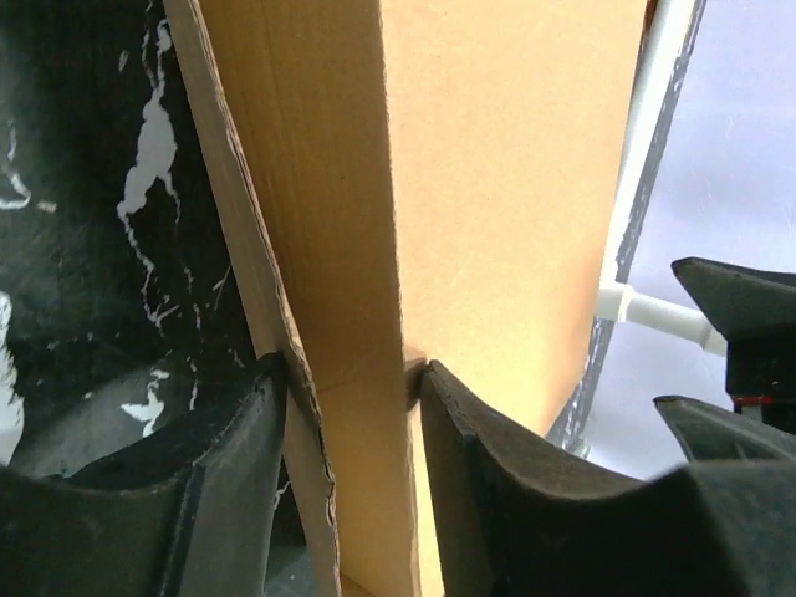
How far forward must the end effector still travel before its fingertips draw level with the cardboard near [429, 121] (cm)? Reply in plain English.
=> The forward distance from the fingertips along the tool axis to the cardboard near [429, 121] is 3cm.
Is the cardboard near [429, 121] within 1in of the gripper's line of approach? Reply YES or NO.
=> NO
